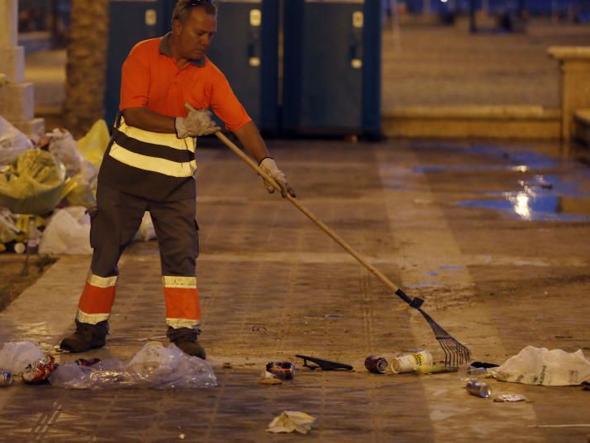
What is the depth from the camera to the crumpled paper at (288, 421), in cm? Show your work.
Opposite edges: (270, 422), (315, 422)
True size across the view ≈ 17.2 cm
Size in pixels = 315 - 270 = 45 px
Focal length ≈ 2420 px
Depth = focal length × true size / size in pixels = 2420 × 17.2 / 45 = 925.0 cm
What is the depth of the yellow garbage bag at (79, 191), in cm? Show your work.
Opposite edges: (79, 174), (79, 206)
True size across the view ≈ 23.7 cm
Size in pixels = 206 - 174 = 32 px
Depth = focal length × true size / size in pixels = 2420 × 23.7 / 32 = 1792.3 cm
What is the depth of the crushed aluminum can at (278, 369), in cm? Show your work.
Opposite edges: (265, 370), (294, 371)
True size across the view ≈ 13.0 cm
Size in pixels = √((294 - 265)² + (371 - 370)²) = 29 px
Depth = focal length × true size / size in pixels = 2420 × 13.0 / 29 = 1084.8 cm
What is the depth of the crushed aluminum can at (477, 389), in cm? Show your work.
Opposite edges: (464, 385), (490, 391)
True size across the view ≈ 11.3 cm
Size in pixels = √((490 - 464)² + (391 - 385)²) = 27 px
Depth = focal length × true size / size in pixels = 2420 × 11.3 / 27 = 1012.8 cm
